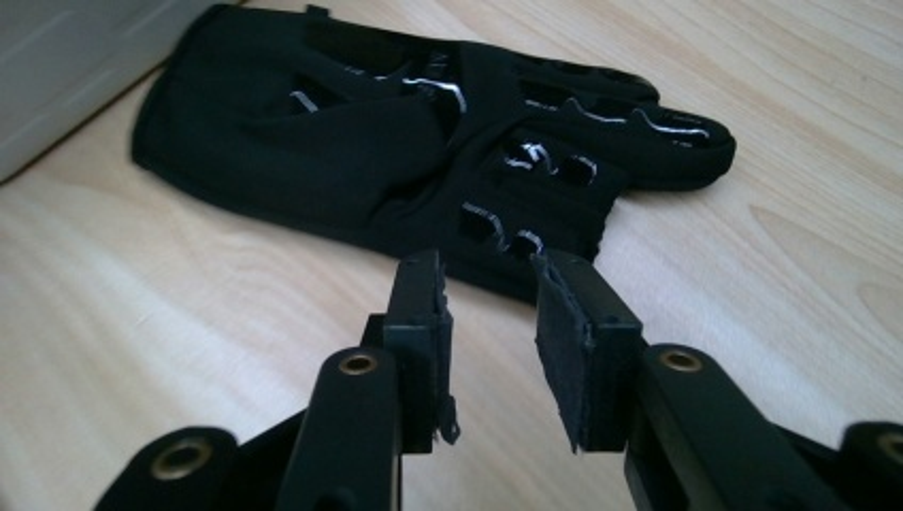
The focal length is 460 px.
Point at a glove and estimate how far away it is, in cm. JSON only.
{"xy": [399, 143], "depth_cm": 17.2}
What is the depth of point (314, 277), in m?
0.17
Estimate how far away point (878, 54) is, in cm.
18.1
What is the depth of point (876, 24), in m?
0.19
